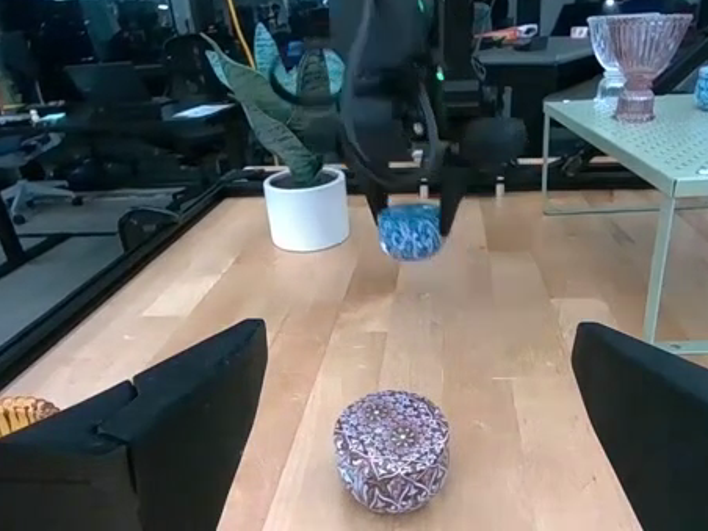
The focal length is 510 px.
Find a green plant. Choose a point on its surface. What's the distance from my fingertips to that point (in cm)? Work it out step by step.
Where the fingertips would meet: pixel (418, 343), depth ≈ 11.0 cm
Green plant: pixel (292, 129), depth ≈ 53.2 cm
Forward = object depth - fingertip depth = 53.2 - 11.0 = 42.2 cm
Right of the fingertips ≈ -9.3 cm
Down from the fingertips ≈ -15.1 cm
Distance = sqrt(forward^2 + right^2 + down^2) = sqrt(42.2^2 + (-9.3)^2 + (-15.1)^2) = 45.8 cm
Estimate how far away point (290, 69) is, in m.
0.562
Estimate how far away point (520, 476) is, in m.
0.288
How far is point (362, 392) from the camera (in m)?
0.362
